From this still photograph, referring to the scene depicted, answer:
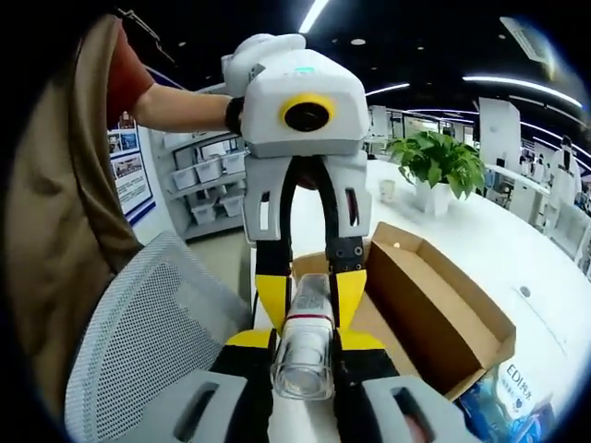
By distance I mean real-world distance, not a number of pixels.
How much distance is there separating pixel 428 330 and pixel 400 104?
263.52 inches

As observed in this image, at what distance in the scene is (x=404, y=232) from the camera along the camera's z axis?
367mm

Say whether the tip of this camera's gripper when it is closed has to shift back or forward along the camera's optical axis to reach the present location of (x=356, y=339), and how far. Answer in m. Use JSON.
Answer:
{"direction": "back", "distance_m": 0.039}

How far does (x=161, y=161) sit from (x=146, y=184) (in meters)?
0.422

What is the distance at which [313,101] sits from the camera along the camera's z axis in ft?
0.244

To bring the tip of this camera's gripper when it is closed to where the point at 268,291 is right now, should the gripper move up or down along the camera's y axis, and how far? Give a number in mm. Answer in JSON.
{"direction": "up", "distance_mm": 21}

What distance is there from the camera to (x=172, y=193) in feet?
6.371

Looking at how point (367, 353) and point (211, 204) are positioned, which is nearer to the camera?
point (367, 353)

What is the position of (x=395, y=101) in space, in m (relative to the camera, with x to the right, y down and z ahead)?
(2.865, -4.291, 4.463)

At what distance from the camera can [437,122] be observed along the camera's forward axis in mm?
4294

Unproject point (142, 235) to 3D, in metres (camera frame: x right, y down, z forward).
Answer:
(-1.505, -0.025, 1.366)

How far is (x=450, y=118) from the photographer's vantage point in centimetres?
388.7

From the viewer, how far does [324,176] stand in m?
0.137

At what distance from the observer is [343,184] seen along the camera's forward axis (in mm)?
129

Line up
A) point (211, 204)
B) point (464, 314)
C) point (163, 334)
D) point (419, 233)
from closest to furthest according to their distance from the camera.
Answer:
1. point (163, 334)
2. point (464, 314)
3. point (419, 233)
4. point (211, 204)

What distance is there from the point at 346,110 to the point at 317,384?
133mm

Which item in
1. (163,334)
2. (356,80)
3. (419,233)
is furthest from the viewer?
(419,233)

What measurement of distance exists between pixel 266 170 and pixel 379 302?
0.996 feet

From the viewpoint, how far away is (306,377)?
0.233ft

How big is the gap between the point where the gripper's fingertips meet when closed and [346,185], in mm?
93

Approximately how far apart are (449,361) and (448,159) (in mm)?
570

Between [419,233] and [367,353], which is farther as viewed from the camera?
[419,233]

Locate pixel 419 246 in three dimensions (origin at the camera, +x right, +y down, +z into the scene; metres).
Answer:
(0.268, 0.020, 0.395)

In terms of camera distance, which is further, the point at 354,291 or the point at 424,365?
the point at 424,365

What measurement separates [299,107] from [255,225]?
0.080 m

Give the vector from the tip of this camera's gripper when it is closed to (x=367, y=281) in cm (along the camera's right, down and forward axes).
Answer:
(11.8, 3.3, 24.5)

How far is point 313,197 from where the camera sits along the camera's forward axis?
2.798 ft
